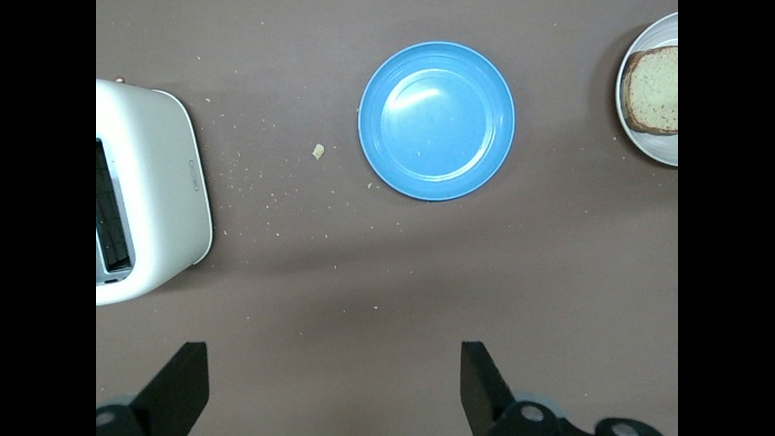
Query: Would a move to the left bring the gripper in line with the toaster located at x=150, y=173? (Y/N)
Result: Y
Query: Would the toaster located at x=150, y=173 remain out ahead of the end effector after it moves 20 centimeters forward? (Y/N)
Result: Y
